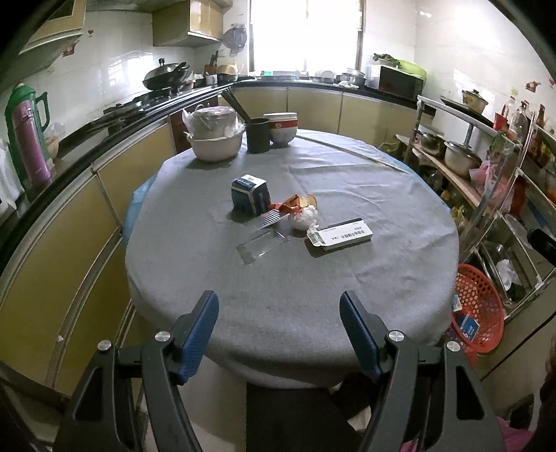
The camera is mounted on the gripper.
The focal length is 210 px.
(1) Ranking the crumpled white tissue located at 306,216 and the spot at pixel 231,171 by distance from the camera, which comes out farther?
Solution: the spot at pixel 231,171
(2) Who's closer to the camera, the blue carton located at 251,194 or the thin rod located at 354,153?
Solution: the blue carton
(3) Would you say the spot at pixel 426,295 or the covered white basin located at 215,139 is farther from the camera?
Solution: the covered white basin located at 215,139
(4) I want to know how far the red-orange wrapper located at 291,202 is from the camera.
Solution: 37.2 cm
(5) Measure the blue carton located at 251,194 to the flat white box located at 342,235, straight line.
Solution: 17.5 cm
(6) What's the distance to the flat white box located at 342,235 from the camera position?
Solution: 35.9 cm
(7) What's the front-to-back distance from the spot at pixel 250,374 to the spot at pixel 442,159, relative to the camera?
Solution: 58.2 cm
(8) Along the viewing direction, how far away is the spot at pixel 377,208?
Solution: 44.3 cm
